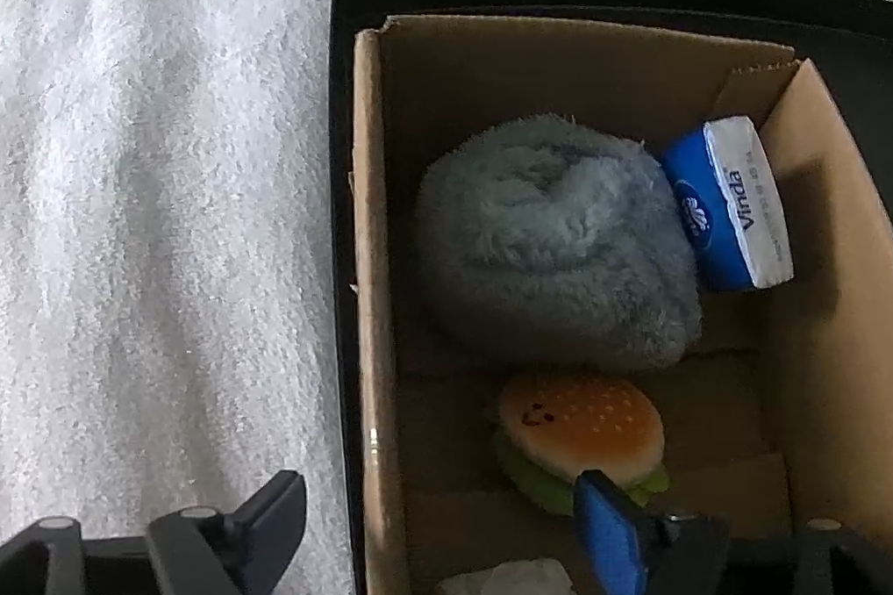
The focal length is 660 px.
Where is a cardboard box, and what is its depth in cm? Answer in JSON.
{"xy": [807, 406], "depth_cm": 20.2}
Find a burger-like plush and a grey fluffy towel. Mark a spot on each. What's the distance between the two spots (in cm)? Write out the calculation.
Burger-like plush: pixel (563, 426), depth ≈ 18.5 cm
Grey fluffy towel: pixel (548, 232), depth ≈ 17.0 cm
Offset across the image ≈ 5.4 cm
Depth offset = 18.5 - 17.0 = 1.5 cm
Distance = √(offset across the image² + depth offset²) = √(5.4² + 1.5²) = 5.6 cm
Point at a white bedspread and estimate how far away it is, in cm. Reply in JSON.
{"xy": [42, 247], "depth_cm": 25.6}
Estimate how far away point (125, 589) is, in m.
0.088
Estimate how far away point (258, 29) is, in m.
0.323
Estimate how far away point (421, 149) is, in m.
0.218
